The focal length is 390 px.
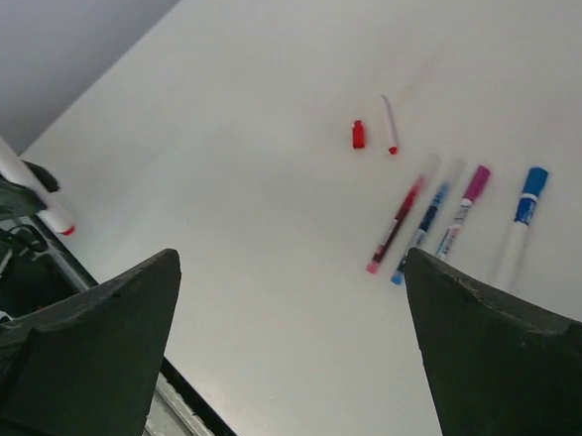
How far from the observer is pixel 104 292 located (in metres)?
0.098

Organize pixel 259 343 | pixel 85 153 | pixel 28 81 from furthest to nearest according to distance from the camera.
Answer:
pixel 28 81 > pixel 85 153 > pixel 259 343

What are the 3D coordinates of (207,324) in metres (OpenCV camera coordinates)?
(-0.086, 0.109, 0.401)

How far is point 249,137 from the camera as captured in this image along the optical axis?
0.493 m

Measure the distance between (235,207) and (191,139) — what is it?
0.438 ft

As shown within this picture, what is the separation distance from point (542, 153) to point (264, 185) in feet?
0.967

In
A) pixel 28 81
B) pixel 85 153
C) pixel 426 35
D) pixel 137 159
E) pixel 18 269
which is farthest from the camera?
pixel 28 81

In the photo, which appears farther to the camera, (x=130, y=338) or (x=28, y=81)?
(x=28, y=81)

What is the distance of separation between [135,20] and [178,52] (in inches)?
6.46

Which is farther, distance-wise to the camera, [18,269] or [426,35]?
[426,35]

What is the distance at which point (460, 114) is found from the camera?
42.4 centimetres

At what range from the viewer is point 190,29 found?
62.8 cm

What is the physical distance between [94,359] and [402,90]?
453 millimetres

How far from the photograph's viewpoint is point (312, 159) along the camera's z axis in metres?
0.453

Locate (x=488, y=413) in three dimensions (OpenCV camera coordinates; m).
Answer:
(0.044, 0.044, 0.086)

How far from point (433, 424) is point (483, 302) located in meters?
0.272

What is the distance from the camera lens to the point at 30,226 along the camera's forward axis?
1.676 feet

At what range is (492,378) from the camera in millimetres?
84

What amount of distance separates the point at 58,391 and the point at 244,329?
1.071ft

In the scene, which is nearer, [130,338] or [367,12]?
[130,338]

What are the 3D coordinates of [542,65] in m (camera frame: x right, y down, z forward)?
(0.282, -0.171, 0.422)

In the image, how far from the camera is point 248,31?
586 mm

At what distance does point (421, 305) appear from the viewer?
128 mm
